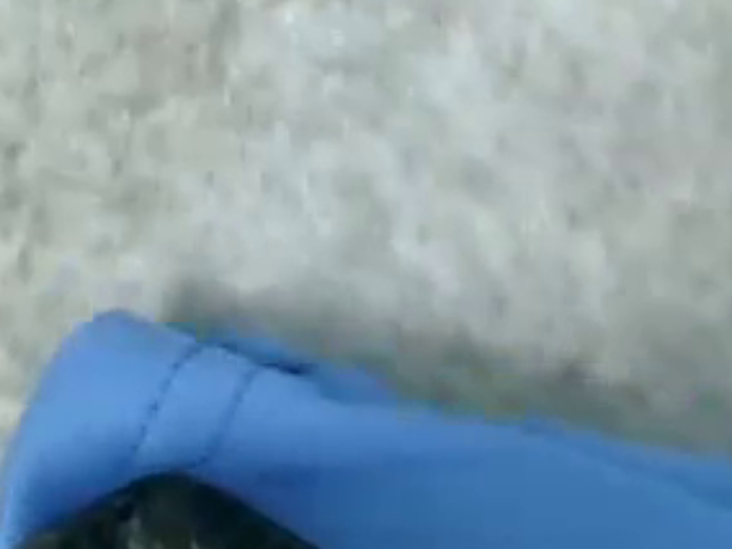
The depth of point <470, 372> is 0.133 m.
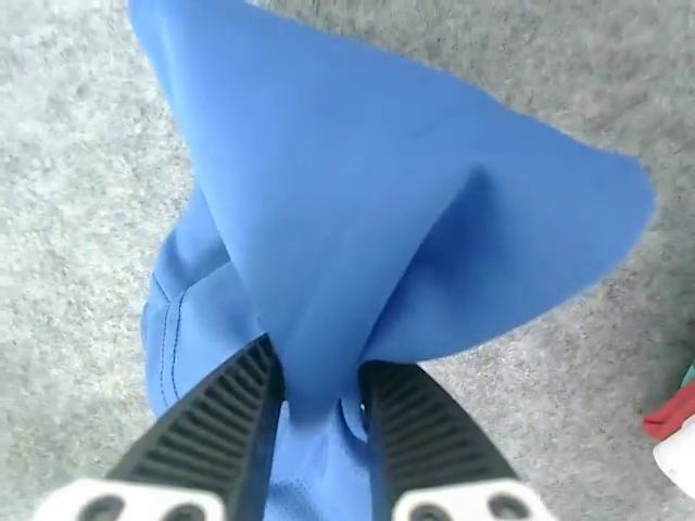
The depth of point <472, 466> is 0.084 m.
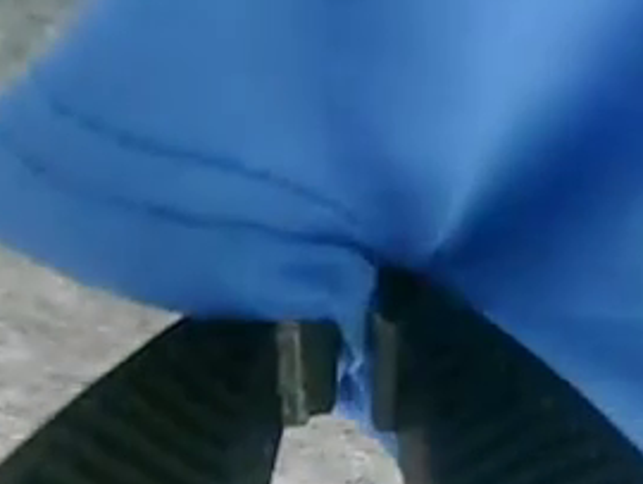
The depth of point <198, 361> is 0.112 m.
